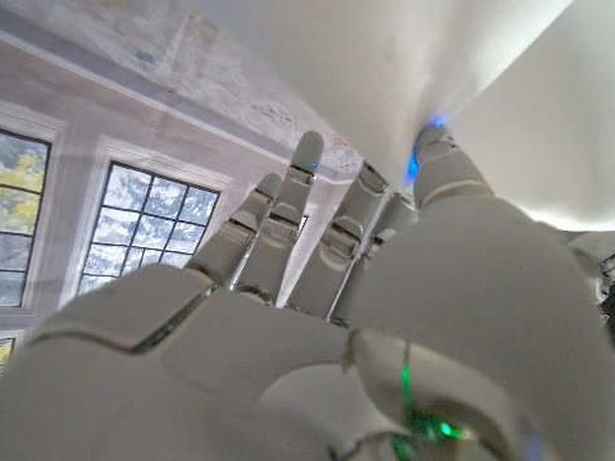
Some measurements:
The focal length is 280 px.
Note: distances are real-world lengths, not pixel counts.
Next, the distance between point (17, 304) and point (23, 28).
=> 37.8 cm.
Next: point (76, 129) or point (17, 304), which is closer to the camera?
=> Point (76, 129).
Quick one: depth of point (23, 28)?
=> 33.2 cm.
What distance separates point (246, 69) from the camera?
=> 48.0 cm.
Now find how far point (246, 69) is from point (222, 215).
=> 24.5 cm.
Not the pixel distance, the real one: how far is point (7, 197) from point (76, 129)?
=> 12.2 cm.
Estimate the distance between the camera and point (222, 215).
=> 57.0 cm.
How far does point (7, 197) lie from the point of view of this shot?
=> 39.1 cm.
